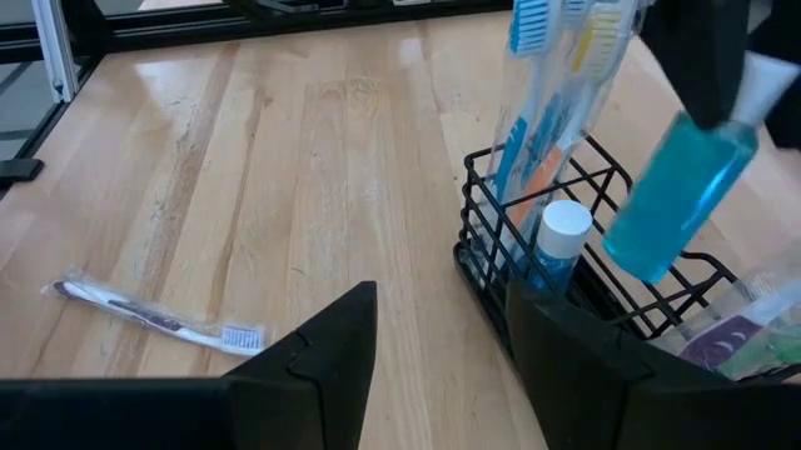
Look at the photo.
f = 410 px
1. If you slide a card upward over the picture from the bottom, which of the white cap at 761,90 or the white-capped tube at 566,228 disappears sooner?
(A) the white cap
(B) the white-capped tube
(B)
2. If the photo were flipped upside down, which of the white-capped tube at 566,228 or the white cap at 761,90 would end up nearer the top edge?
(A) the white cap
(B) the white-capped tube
(B)
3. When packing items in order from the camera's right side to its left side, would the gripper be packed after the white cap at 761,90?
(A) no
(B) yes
(B)
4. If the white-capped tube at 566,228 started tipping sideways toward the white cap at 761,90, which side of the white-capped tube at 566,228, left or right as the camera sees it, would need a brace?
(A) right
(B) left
(A)
